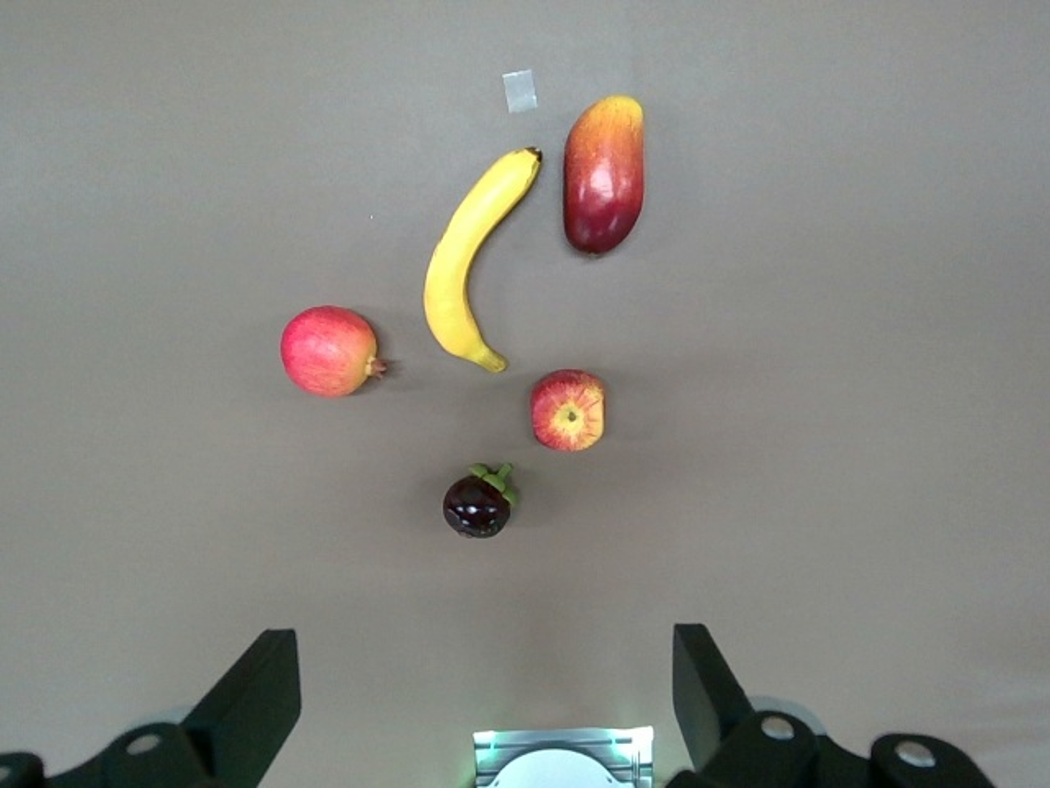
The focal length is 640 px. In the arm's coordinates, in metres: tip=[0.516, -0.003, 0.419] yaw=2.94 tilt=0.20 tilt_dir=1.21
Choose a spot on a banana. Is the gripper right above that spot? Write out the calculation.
Banana: at (509, 179)
Where the gripper would land: (532, 337)
Error right in the picture ≈ -0.014 m
Error up in the picture ≈ 0.134 m
Picture right, in the arm's axes = (cos(yaw), sin(yaw)) = (cos(2.94), sin(2.94)) = (-0.980, 0.200)
Picture up, in the arm's axes = (-sin(yaw), cos(yaw)) = (-0.200, -0.980)
Move = error right × picture right + error up × picture up = -0.014 × (-0.980, 0.200) + 0.134 × (-0.200, -0.980) = (-0.013, -0.134) m
Goal = tip + move = (0.516, -0.003) + (-0.013, -0.134) = (0.503, -0.137) m
Distance to move = √((-0.013)² + (-0.134)²) = 0.135 m
Lined up (within 0.02 m)? 0.135 ≥ 0.02, so no
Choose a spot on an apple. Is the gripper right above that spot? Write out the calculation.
Apple: at (566, 403)
Where the gripper would land: (532, 337)
Error right in the picture ≈ 0.029 m
Error up in the picture ≈ -0.044 m
Picture right, in the arm's axes = (cos(yaw), sin(yaw)) = (cos(2.94), sin(2.94)) = (-0.980, 0.200)
Picture up, in the arm's axes = (-sin(yaw), cos(yaw)) = (-0.200, -0.980)
Move = error right × picture right + error up × picture up = 0.029 × (-0.980, 0.200) + (-0.044) × (-0.200, -0.980) = (-0.020, 0.049) m
Goal = tip + move = (0.516, -0.003) + (-0.020, 0.049) = (0.496, 0.046) m
Distance to move = √((-0.020)² + 0.049²) = 0.053 m
Lined up (within 0.02 m)? 0.053 ≥ 0.02, so no
